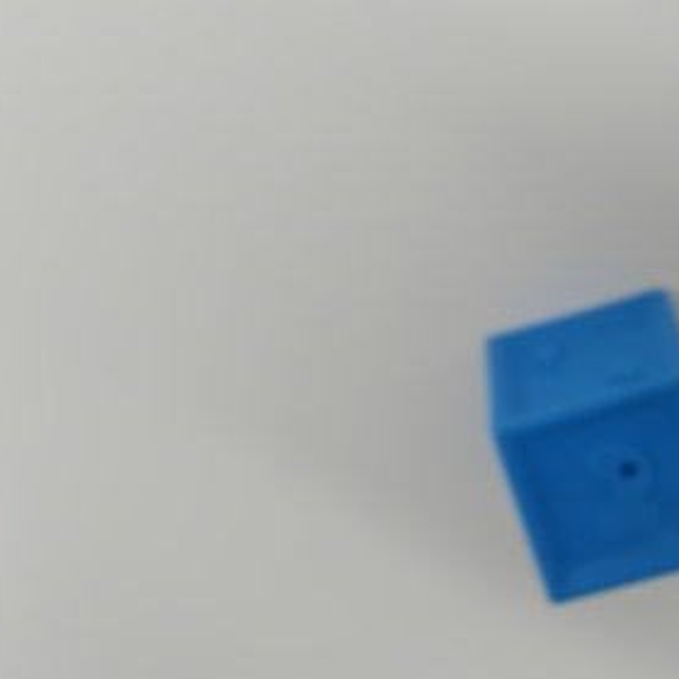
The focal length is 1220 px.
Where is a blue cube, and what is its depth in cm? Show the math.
Location: (600, 408)
Edges: (573, 316), (647, 575)
Size in the image = √((647 - 573)² + (575 - 316)²) = 269 px
True size ≈ 7.0 cm
Distance from the camera = focal length × true size / size in the image = 1220 × 7.0 / 269 = 31.7 cm
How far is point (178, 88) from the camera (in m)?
0.319
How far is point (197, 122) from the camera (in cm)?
32.2
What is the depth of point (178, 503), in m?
0.358
